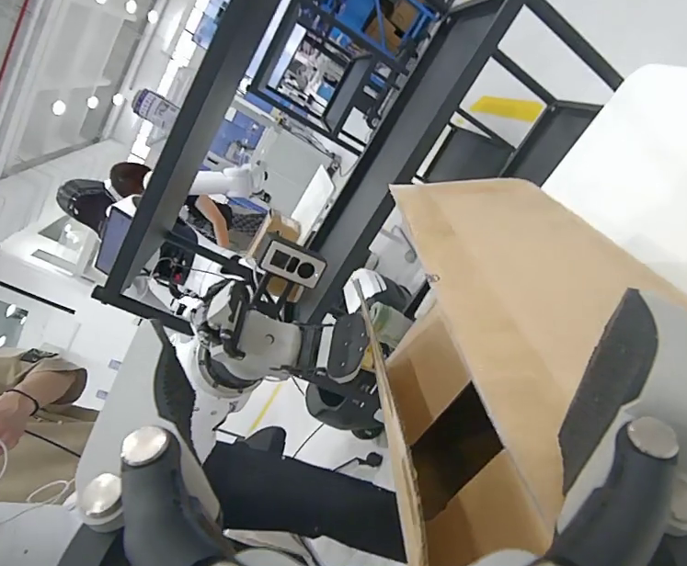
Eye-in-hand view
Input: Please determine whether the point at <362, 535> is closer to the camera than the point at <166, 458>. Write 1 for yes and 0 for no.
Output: 0
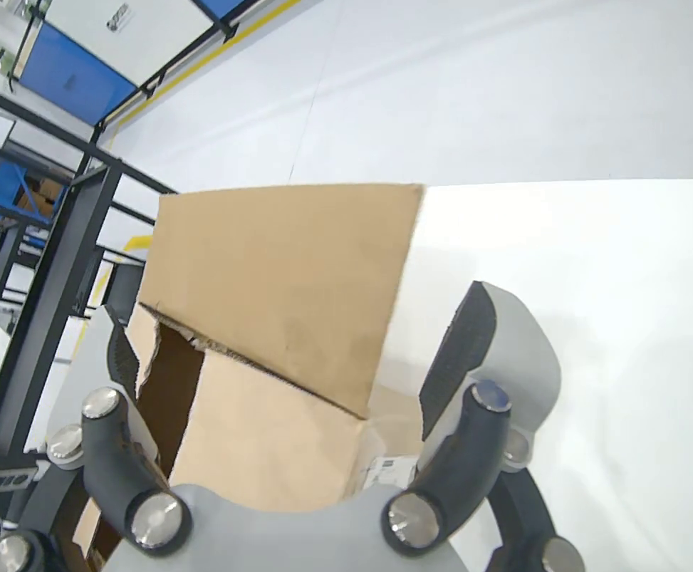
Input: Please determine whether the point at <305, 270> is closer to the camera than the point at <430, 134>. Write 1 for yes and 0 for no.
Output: 1
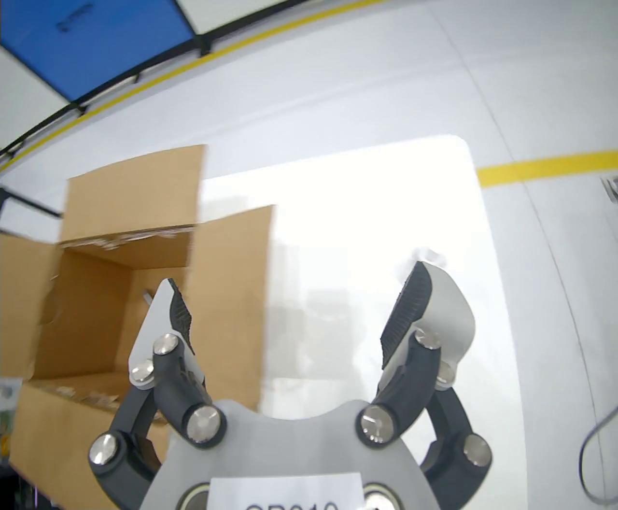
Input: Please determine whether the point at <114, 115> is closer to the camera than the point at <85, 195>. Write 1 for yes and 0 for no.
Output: 0
